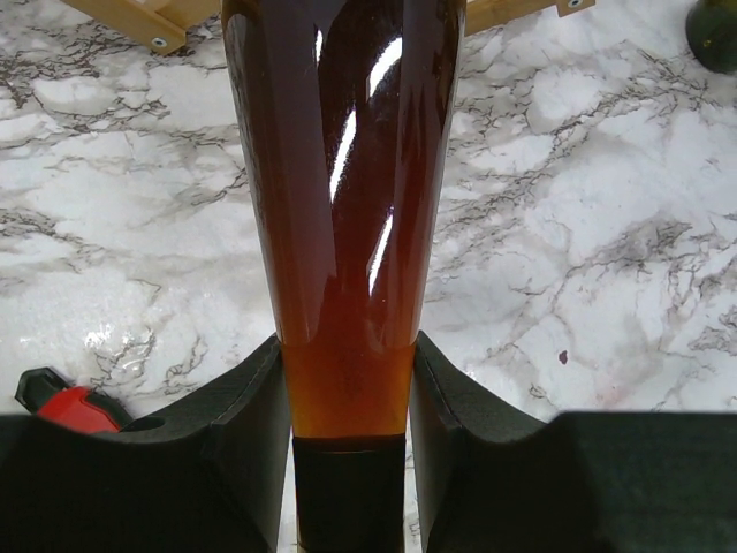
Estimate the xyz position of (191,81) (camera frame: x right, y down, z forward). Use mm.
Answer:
(-109, -121, 271)

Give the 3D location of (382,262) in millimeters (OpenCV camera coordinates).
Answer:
(2, -4, 100)

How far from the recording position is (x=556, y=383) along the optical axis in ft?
1.04

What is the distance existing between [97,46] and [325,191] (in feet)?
0.83

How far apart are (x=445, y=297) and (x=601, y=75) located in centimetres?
23.5

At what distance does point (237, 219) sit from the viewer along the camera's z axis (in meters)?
0.27

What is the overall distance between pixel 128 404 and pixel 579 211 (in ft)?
1.08

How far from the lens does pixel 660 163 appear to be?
37.1cm

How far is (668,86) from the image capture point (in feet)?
1.26

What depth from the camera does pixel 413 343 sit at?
0.394 feet

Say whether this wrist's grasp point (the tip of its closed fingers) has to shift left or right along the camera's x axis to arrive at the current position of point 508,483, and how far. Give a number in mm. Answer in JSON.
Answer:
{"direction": "right", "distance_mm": 21}

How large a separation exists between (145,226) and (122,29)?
107mm

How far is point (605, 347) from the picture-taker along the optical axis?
0.33 metres

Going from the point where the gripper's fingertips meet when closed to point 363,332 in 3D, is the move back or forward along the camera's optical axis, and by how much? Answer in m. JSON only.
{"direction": "back", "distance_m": 0.042}

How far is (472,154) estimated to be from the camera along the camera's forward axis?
1.051ft

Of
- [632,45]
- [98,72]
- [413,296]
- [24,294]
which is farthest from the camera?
[632,45]

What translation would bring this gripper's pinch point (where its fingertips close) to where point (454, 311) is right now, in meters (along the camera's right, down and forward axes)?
(0.061, 0.001, 0.153)

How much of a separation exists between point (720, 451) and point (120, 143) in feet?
0.96

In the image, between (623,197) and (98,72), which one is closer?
(98,72)

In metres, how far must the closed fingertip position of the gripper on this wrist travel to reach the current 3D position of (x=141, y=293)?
0.16

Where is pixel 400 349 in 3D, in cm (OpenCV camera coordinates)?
(0.7, 1.7, 11.5)

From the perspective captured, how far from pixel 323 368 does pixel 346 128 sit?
0.06 meters

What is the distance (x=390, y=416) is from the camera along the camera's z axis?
0.393 feet

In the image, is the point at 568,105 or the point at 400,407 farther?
the point at 568,105

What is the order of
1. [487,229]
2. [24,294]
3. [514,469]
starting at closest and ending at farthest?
[514,469]
[24,294]
[487,229]

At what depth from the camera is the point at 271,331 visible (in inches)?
10.52
